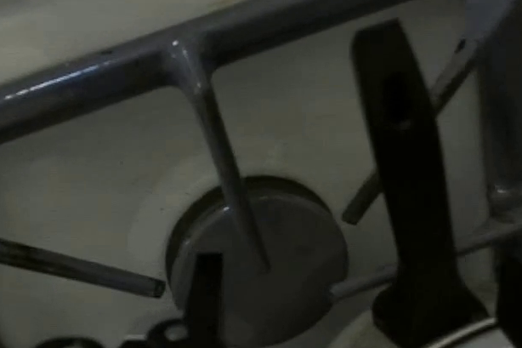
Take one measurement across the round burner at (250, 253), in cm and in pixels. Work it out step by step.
Physical span: about 8.2 cm
Endpoints: (191, 206), (325, 312)
Apparent span = sqrt((325 - 191)^2 + (312 - 206)^2) = 171 px
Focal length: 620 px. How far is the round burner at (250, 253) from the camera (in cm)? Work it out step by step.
Distance from the camera = focal length * physical span / apparent span = 620 * 8.2 / 171 = 29.7 cm
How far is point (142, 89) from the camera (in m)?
0.23
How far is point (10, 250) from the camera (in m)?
0.22
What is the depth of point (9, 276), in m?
0.27
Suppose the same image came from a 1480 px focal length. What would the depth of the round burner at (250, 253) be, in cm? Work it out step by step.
Distance from the camera = focal length * physical span / apparent span = 1480 * 8.2 / 171 = 71.0 cm
